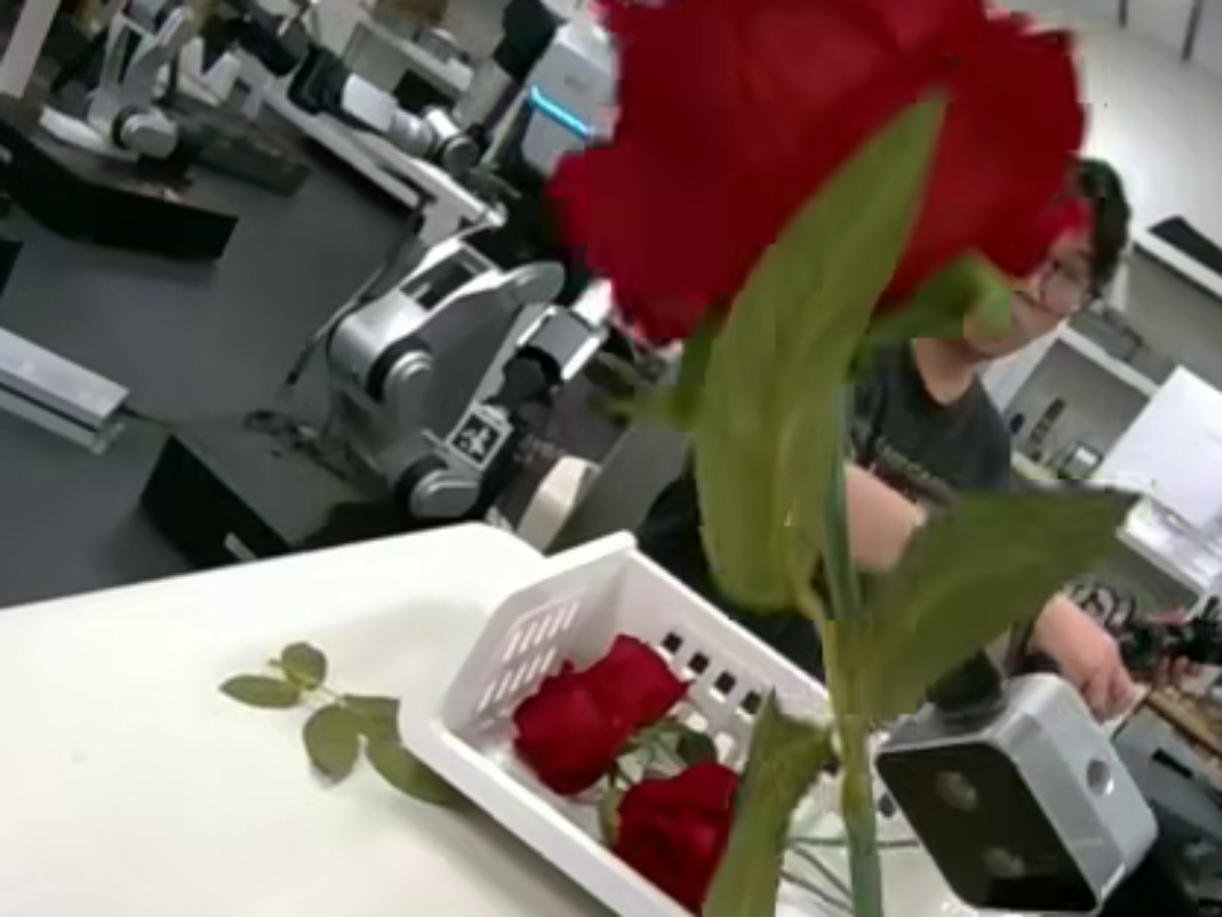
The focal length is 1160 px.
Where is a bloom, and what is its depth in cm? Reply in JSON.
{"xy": [571, 733], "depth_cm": 70.9}
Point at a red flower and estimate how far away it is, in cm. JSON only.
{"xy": [680, 839], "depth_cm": 64.4}
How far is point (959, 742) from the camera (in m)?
0.219
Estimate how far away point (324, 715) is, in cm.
66.4
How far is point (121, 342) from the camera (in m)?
2.891
